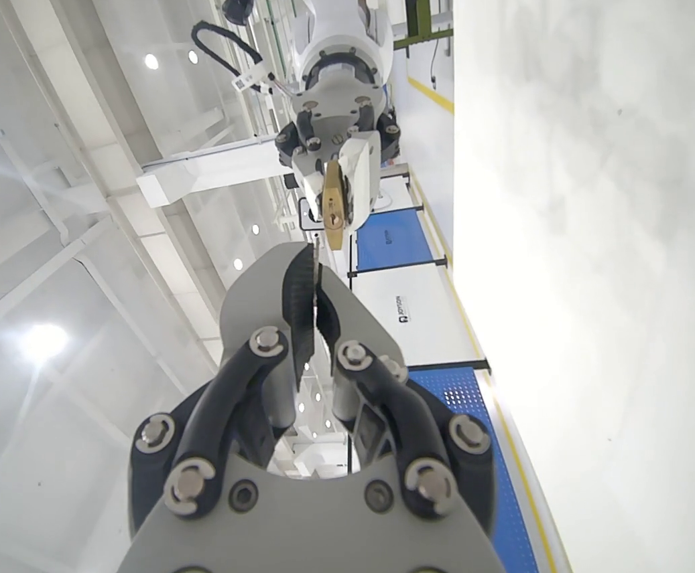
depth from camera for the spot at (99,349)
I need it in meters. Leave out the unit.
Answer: 2.73
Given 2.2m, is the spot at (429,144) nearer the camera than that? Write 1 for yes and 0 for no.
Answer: 0
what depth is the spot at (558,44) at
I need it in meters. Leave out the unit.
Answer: 0.27
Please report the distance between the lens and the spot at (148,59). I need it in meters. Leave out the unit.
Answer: 3.46
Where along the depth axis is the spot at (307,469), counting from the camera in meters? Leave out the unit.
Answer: 5.80
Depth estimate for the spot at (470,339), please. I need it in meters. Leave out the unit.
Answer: 2.85
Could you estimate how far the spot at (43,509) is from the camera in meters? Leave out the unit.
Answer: 2.14
